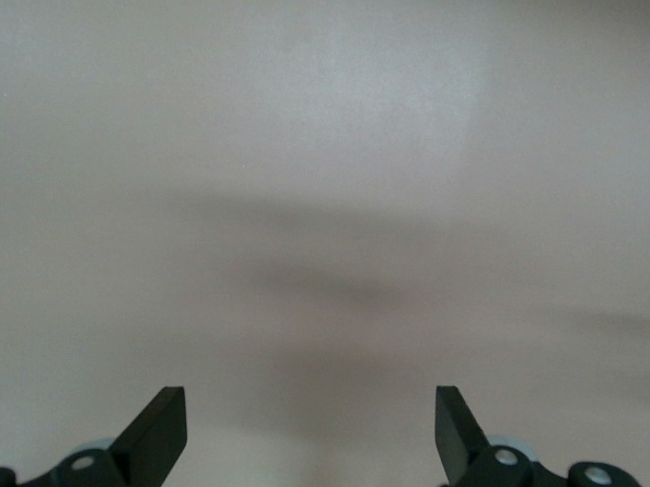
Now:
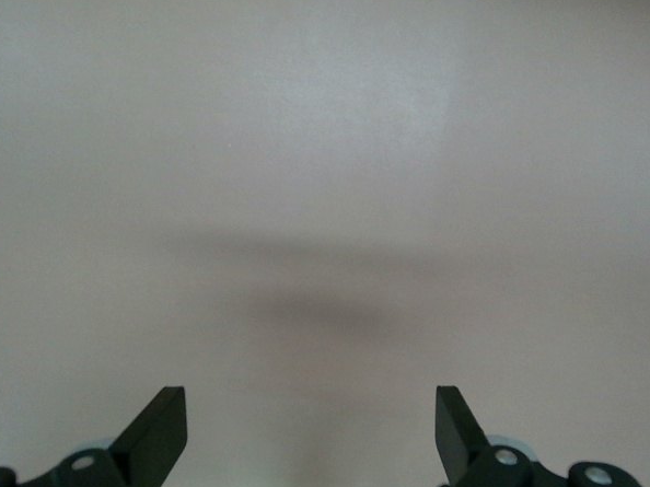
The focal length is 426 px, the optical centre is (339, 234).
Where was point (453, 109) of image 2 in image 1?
[473, 141]
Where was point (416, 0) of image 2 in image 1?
[440, 29]
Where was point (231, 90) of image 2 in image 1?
[248, 115]
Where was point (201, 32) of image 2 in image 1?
[218, 56]
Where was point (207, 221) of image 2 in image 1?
[221, 245]
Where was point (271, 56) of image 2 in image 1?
[289, 82]
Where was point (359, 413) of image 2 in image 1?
[367, 431]
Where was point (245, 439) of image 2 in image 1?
[255, 452]
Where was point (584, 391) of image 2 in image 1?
[591, 418]
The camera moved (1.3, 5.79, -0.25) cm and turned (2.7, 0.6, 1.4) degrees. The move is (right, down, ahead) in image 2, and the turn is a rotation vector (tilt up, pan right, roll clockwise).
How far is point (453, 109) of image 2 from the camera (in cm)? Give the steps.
Match in image 1: (473, 141)
Lens distortion: small
With the camera's turn undone = (473, 141) rotated by (-2.7, -0.6, -1.4) degrees = (465, 159)
Parallax in y = 159 - 109 = 50 px
Pixels from centre = 159 - 234 = -75 px
Depth = (focal length * move down - pixels from centre * move ahead) / parallax = (426 * 5.79 - (-75) * (-0.25)) / 50 = (2466.54 - 18.75) / 50 = 2447.79 / 50 = 49.0 cm
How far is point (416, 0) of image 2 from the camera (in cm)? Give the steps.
Match in image 1: (440, 29)
Lens distortion: small
With the camera's turn undone = (440, 29) rotated by (-2.7, -0.6, -1.4) degrees = (429, 51)
Parallax in y = 51 - 0 = 51 px
Pixels from centre = 51 - 234 = -183 px
Depth = (focal length * move down - pixels from centre * move ahead) / parallax = (426 * 5.79 - (-183) * (-0.25)) / 51 = (2466.54 - 45.75) / 51 = 2420.79 / 51 = 47.5 cm
